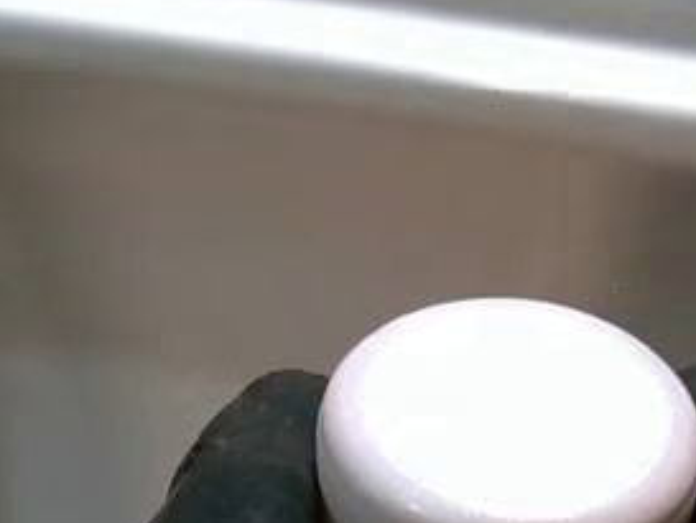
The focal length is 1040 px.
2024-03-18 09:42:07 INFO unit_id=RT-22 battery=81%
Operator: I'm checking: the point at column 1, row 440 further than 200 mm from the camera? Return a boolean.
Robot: True
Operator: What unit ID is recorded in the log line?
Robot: The recorded unit ID is RT-22.
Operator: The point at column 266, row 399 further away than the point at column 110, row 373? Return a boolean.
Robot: False
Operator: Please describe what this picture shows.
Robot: The picture shows a smooth, rounded white object held between dark gripper fingers, with a blurry brownish-grey background and a bright pale band across the top.
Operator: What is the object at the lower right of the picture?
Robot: It is a smooth, rounded white object resembling a cap or lid.
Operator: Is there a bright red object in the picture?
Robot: No, there is no bright red object in the picture.
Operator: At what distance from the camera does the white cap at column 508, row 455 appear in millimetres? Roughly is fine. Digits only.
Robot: 70
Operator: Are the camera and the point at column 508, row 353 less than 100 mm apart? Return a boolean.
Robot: True
